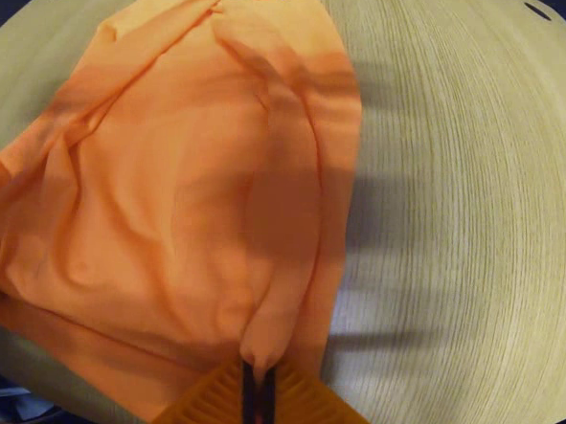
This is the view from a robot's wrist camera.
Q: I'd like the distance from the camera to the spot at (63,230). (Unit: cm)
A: 14.9
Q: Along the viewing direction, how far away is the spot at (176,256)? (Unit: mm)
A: 143
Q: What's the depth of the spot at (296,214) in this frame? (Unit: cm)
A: 14.0
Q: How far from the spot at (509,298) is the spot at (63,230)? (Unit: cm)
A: 26.4
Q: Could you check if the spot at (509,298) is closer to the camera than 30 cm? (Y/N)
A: Y
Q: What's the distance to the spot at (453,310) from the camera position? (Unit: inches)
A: 5.3
